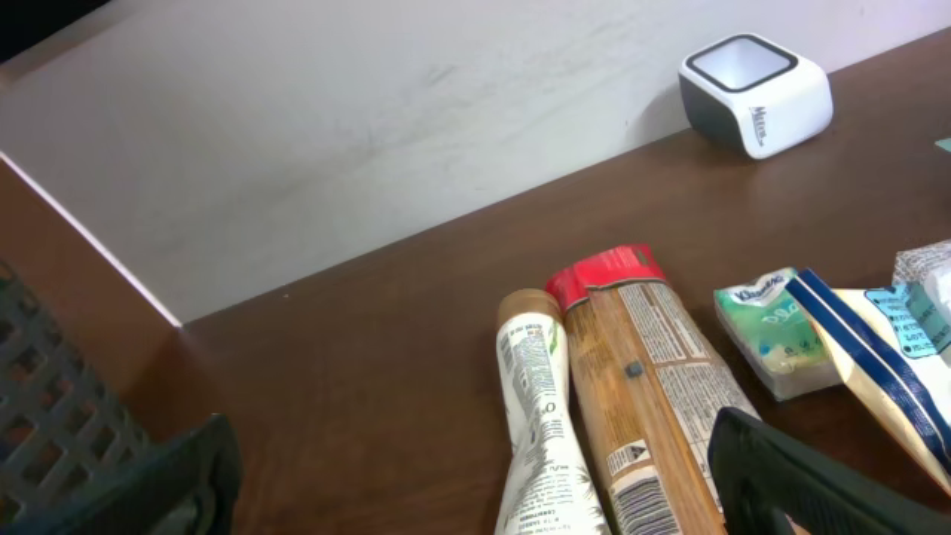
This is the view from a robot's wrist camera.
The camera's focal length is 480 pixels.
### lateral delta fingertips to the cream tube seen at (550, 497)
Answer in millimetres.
right 34

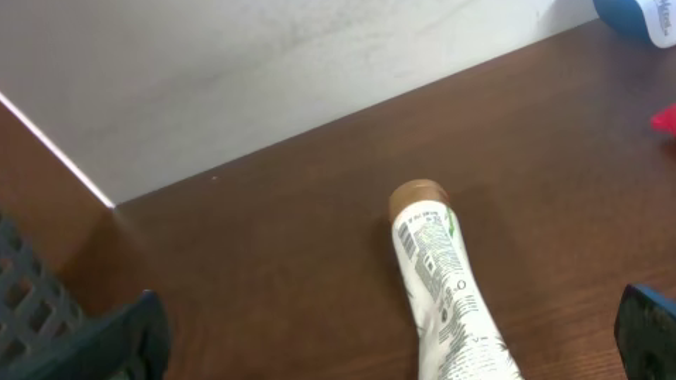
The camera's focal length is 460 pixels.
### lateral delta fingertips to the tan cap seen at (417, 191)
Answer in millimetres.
right 15

